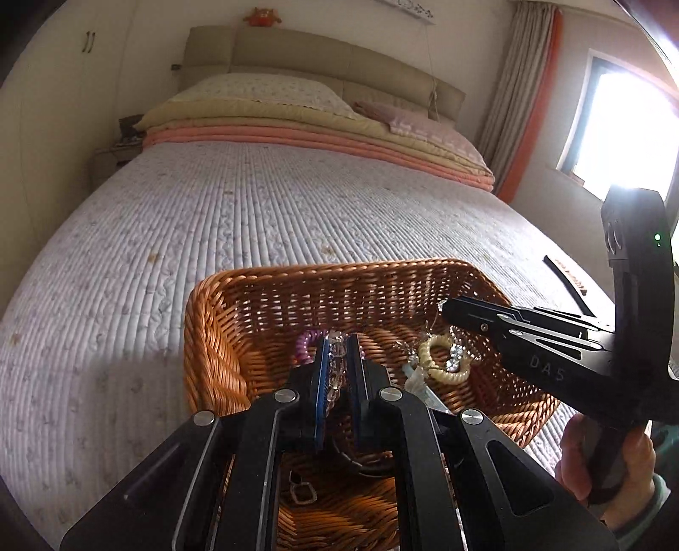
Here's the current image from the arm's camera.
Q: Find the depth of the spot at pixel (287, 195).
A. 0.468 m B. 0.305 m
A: A.
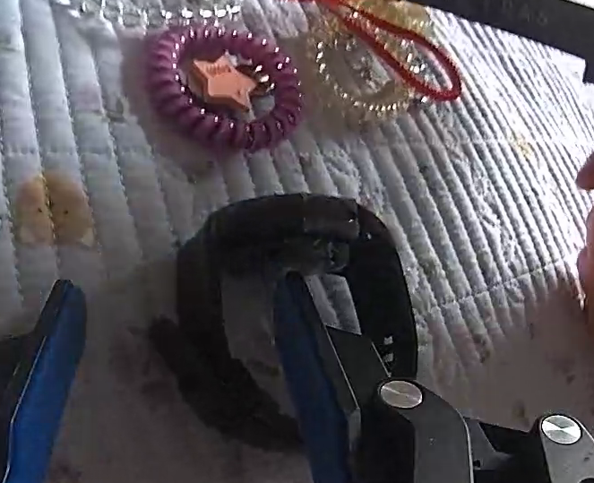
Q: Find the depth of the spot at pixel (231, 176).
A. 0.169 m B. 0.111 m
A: A.
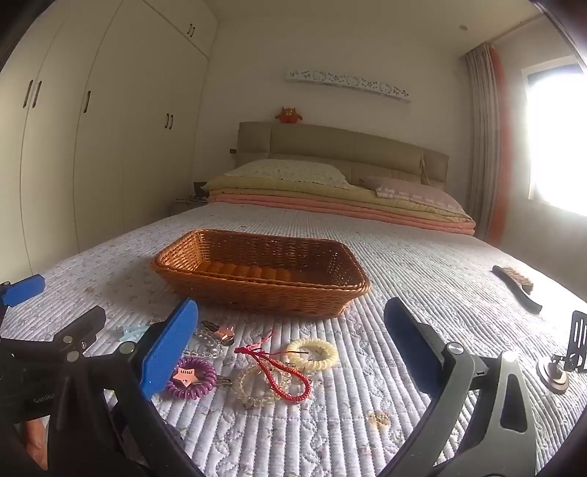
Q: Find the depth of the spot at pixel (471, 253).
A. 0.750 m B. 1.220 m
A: A.
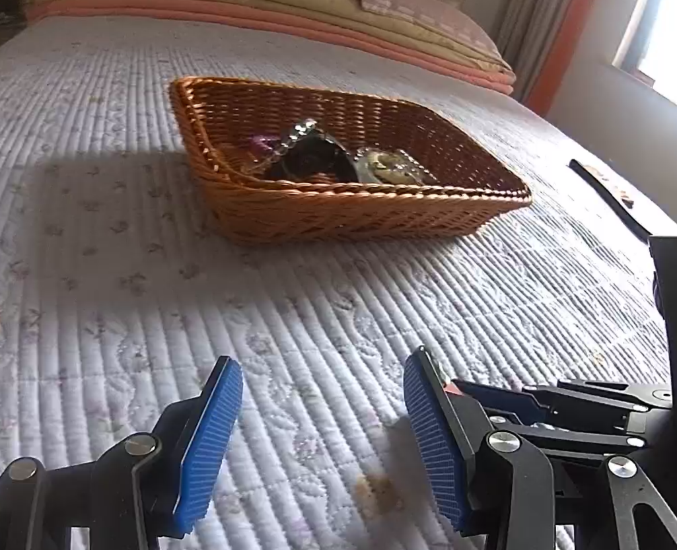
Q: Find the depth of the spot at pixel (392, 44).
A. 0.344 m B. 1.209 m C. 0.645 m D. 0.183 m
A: B.
